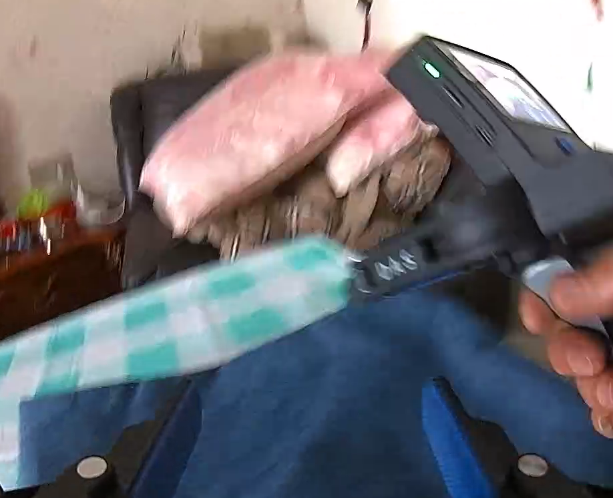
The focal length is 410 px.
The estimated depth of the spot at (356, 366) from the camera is 25 centimeters.
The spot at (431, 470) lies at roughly 18 centimeters from the camera.
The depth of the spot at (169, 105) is 110 centimeters.
